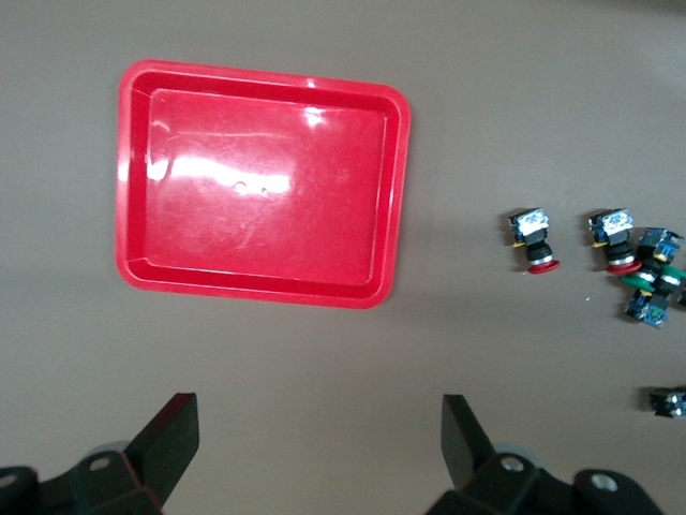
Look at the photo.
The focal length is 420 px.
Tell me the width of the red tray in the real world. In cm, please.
33.0cm
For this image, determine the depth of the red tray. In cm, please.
51.0cm
